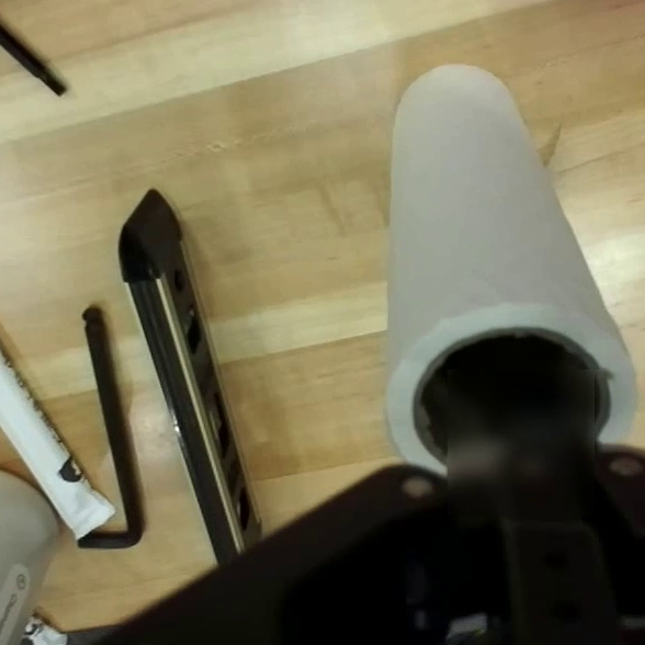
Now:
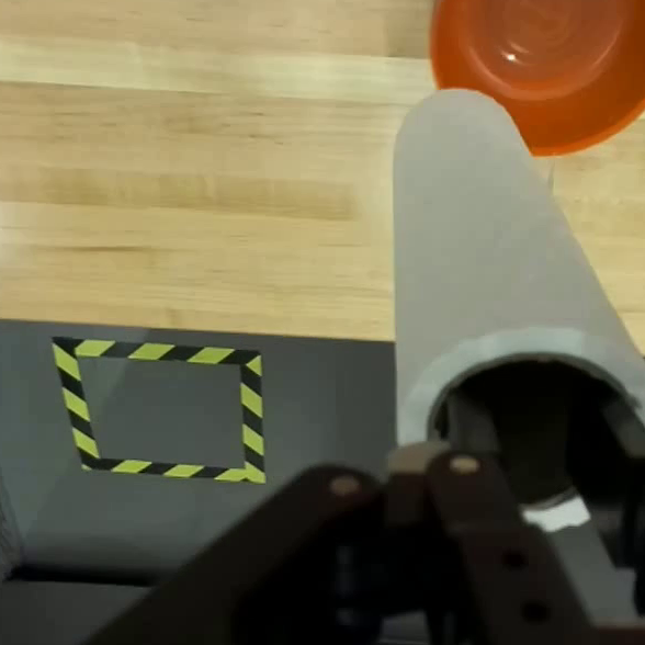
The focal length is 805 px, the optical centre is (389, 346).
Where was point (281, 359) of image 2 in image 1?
hidden
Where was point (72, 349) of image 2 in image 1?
hidden
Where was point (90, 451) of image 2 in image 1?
hidden
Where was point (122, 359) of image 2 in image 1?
hidden
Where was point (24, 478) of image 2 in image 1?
out of view
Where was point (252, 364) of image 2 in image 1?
hidden
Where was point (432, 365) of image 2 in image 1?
moved
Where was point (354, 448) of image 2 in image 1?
hidden
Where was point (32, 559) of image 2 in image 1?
out of view
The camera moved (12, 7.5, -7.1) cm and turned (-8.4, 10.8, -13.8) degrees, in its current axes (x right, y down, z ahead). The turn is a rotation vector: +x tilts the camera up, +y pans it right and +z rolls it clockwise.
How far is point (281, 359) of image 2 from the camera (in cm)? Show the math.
Same point in image 1: hidden, so can't triangulate
Estimated depth ≈ 190.2 cm
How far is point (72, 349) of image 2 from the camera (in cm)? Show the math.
Same point in image 1: hidden, so can't triangulate
Estimated depth ≈ 189.9 cm
